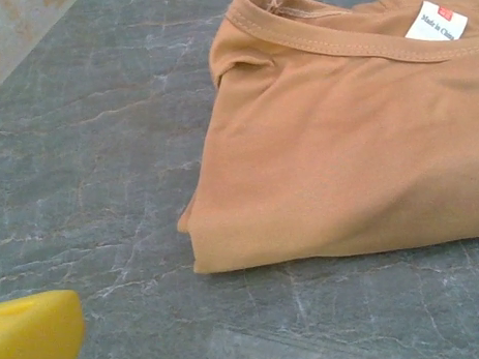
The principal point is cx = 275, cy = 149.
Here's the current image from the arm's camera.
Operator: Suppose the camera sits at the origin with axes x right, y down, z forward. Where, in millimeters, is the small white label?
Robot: [82, -63, 204]
